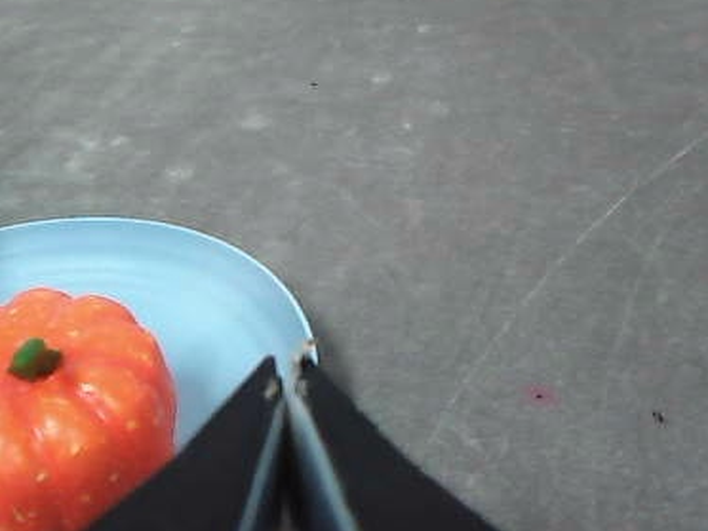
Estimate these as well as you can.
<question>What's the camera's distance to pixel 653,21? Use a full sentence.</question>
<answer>Pixel 653,21 is at a depth of 55.6 cm.</answer>
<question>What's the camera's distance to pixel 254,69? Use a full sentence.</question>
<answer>Pixel 254,69 is at a depth of 52.4 cm.</answer>
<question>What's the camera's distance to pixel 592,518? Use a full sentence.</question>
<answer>Pixel 592,518 is at a depth of 25.9 cm.</answer>
